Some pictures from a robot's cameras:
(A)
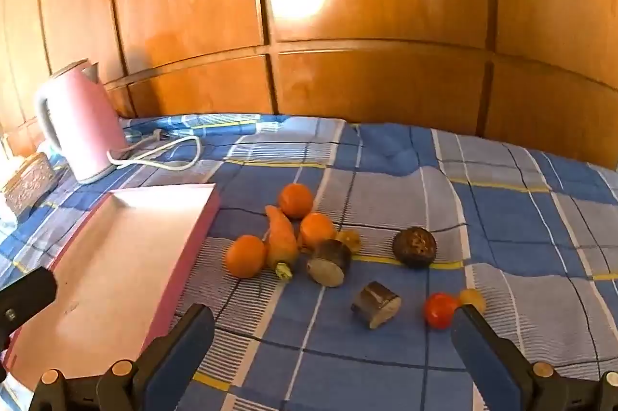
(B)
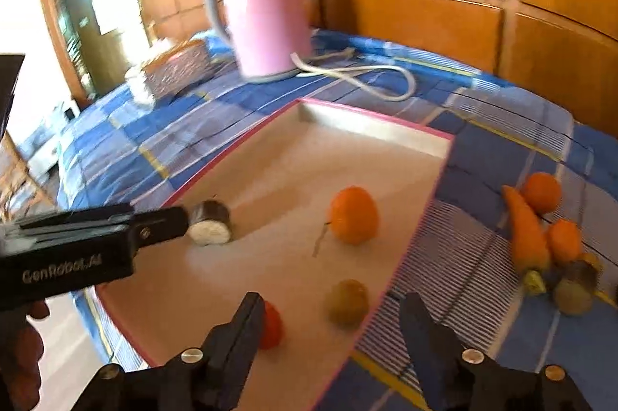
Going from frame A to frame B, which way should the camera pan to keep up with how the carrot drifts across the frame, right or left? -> right
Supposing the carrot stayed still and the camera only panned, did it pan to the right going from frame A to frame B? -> no
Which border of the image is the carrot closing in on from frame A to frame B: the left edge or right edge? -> right edge
